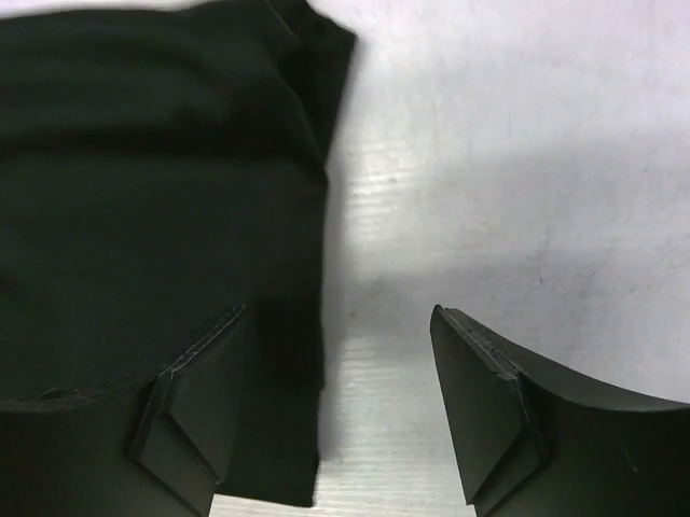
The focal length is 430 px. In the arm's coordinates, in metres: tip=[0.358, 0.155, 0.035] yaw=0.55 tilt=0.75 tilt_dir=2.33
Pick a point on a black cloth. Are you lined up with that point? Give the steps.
Black cloth: at (166, 135)
Going straight down, the gripper lands at: (349, 291)
Error right in the picture ≈ -0.072 m
Error up in the picture ≈ 0.064 m
Picture right, in the arm's axes = (cos(yaw), sin(yaw)) = (cos(0.55), sin(0.55)) = (0.853, 0.523)
Picture up, in the arm's axes = (-sin(yaw), cos(yaw)) = (-0.523, 0.853)
Move = error right × picture right + error up × picture up = -0.072 × (0.853, 0.523) + 0.064 × (-0.523, 0.853) = (-0.095, 0.017) m
New position = tip + move = (0.358, 0.155) + (-0.095, 0.017) = (0.263, 0.172) m
Length of the move = √((-0.095)² + 0.017²) = 0.097 m
Lined up (within 0.02 m)? 0.097 ≥ 0.02, so no
